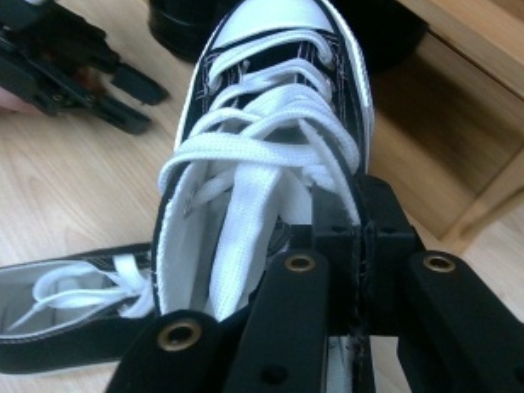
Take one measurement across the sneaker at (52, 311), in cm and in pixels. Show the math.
Actual size ≈ 6.4 cm
Edge pixels: (43, 260), (62, 367)
Apparent size = √((62 - 43)² + (367 - 260)²) = 109 px
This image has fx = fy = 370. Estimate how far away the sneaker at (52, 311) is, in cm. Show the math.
Distance from the camera = focal length × actual size / apparent size = 370 × 6.4 / 109 = 21.7 cm
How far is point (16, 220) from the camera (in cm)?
28.4
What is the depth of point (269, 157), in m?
0.106
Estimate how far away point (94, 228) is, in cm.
28.6
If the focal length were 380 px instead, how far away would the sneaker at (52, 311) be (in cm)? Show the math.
Distance from the camera = focal length × actual size / apparent size = 380 × 6.4 / 109 = 22.3 cm
